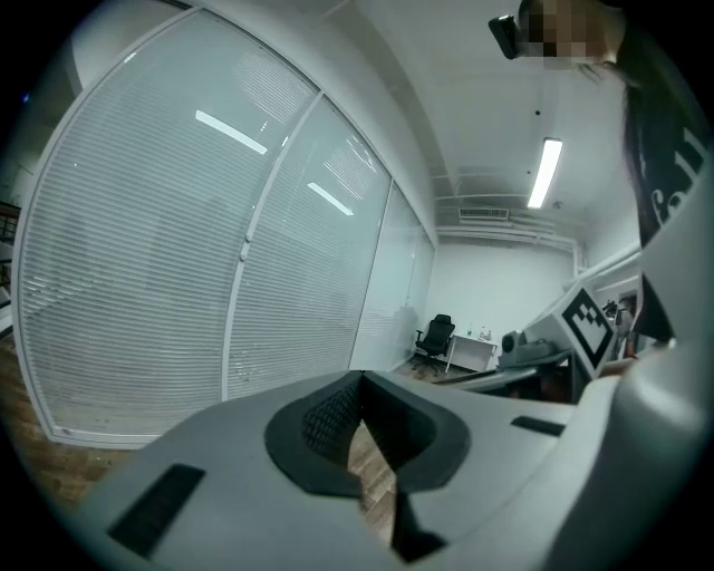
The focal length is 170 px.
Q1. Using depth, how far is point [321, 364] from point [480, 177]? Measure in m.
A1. 3.69

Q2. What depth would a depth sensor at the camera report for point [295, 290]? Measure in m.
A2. 1.03

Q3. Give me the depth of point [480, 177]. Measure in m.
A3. 2.30

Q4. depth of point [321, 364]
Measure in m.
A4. 1.30

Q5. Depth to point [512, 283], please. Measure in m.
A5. 2.76

